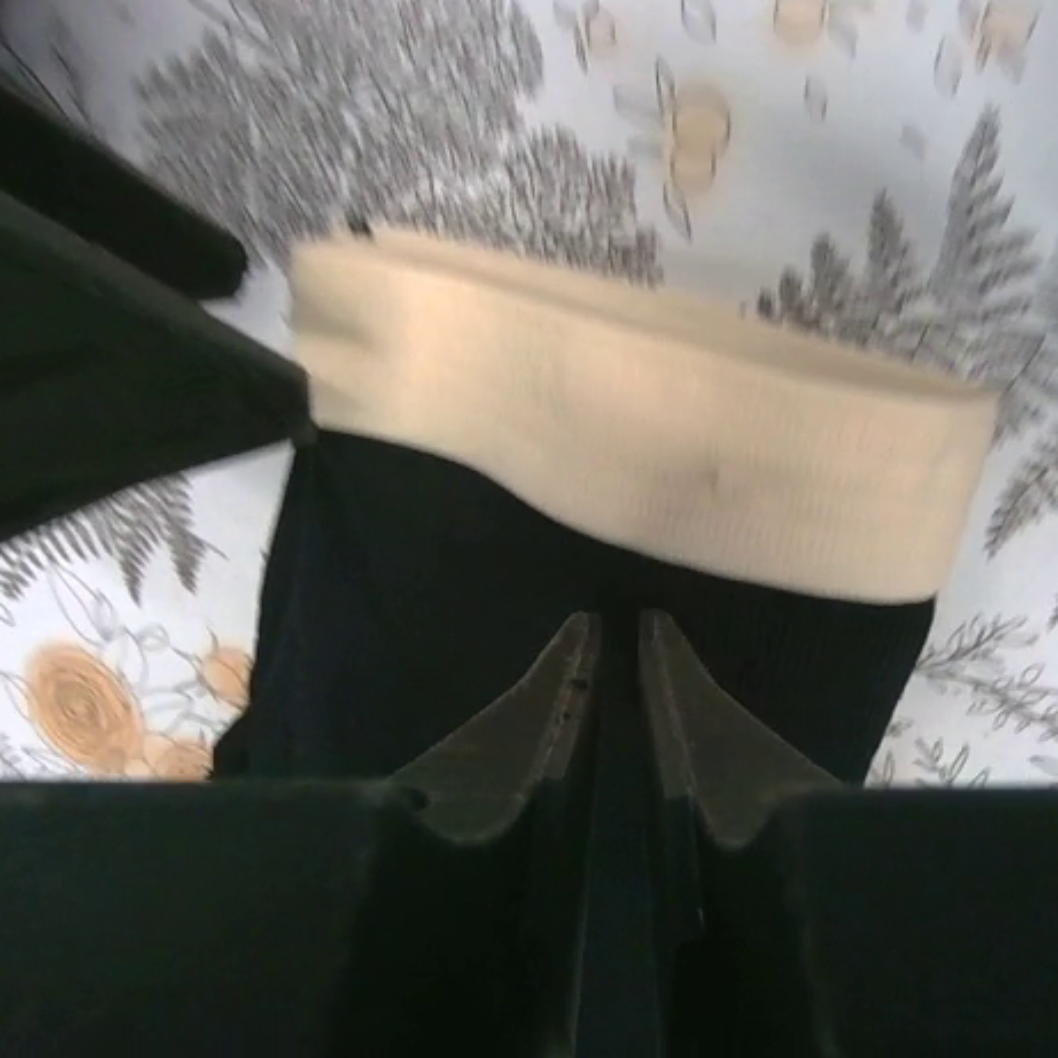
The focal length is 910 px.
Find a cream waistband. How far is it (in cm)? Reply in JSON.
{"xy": [721, 444], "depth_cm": 14.6}
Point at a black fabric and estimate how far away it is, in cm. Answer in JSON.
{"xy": [421, 586], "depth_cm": 19.2}
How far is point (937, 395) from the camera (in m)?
0.140
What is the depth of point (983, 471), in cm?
16.5
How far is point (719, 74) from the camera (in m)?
0.158
